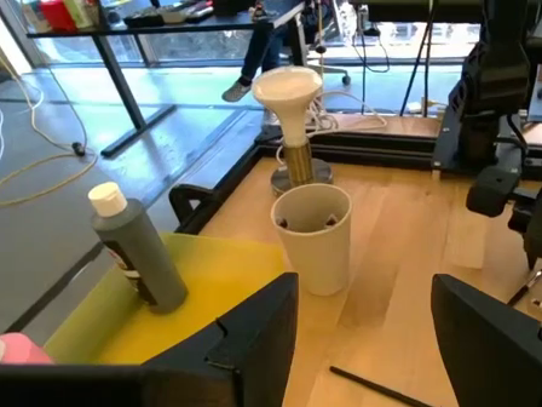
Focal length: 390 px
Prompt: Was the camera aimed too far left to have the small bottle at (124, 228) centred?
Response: No

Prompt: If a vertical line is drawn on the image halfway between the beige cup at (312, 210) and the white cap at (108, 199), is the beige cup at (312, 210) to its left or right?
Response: Right

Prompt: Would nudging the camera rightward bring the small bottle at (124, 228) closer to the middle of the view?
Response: No

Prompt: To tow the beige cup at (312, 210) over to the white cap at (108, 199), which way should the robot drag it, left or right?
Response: Left

